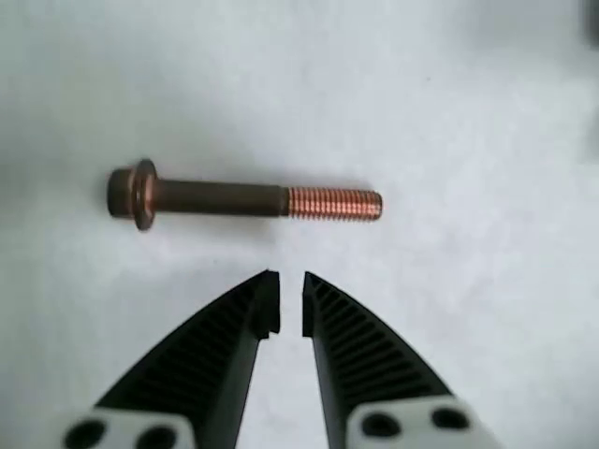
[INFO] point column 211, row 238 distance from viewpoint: 15.8 cm
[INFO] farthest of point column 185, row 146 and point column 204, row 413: point column 185, row 146
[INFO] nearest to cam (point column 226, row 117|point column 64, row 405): point column 226, row 117
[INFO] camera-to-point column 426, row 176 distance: 15.2 cm
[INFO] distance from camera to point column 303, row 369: 18.6 cm
